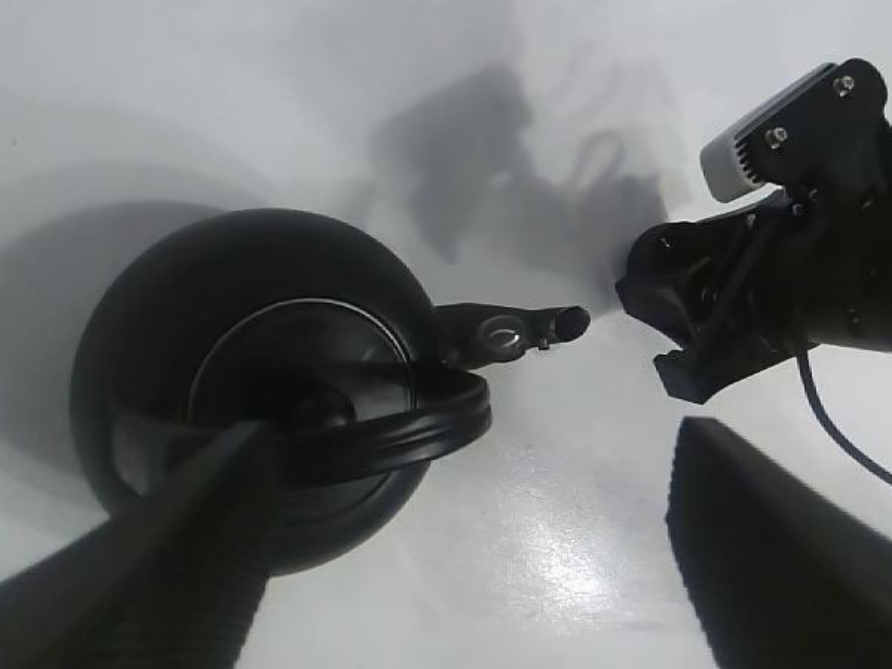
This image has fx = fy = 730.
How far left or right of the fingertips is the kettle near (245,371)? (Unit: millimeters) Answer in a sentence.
The lateral shift required before the jaws line up with the kettle near (245,371) is 69 millimeters left.
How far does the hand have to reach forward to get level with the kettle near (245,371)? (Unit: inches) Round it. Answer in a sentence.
Along the tool axis, the kettle near (245,371) sits beyond the tool tip by 4 inches.
